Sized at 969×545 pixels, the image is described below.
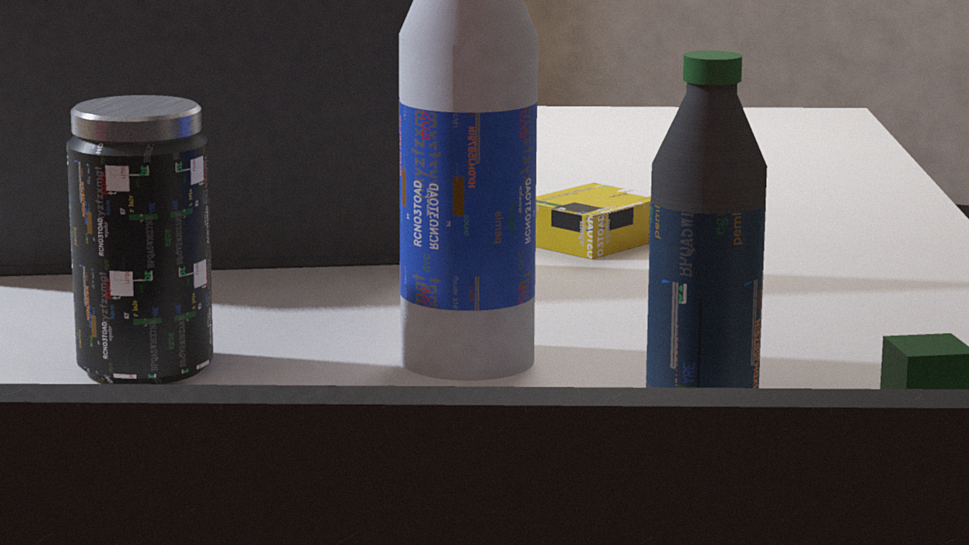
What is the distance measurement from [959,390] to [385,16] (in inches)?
27.63

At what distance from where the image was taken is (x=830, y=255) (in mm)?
1472

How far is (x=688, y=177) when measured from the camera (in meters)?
1.092

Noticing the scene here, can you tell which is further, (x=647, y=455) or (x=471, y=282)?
(x=471, y=282)

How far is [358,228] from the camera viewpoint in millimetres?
1424

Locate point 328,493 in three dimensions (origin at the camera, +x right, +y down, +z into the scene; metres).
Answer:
(-0.052, 0.073, 0.717)

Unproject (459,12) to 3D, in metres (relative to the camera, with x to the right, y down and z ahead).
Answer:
(-0.013, -0.138, 1.151)

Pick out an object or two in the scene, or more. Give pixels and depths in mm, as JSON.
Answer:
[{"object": "box", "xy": [593, 220], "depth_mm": 1449}, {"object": "laptop", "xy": [262, 120], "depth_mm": 1382}]

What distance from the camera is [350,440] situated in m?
0.713

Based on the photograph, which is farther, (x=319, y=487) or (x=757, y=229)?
(x=757, y=229)

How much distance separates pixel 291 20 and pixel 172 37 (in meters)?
0.075

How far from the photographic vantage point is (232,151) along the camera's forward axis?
1.388 m

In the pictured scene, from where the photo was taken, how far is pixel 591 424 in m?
0.711

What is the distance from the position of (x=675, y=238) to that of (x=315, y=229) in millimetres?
379

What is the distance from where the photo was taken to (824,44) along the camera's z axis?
186.11 inches

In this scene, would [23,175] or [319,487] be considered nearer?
[319,487]

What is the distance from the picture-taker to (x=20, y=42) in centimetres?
133.7

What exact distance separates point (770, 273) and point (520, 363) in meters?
0.278
